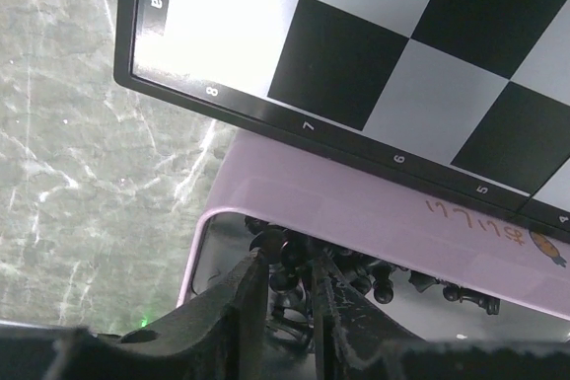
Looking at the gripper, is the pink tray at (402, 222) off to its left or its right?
right
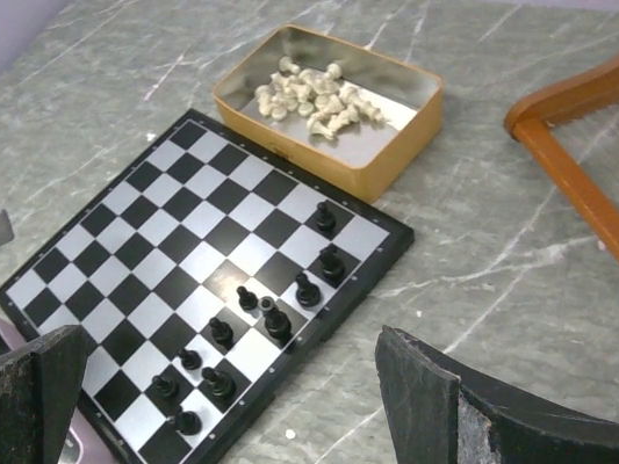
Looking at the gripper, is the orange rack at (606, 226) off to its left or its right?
right
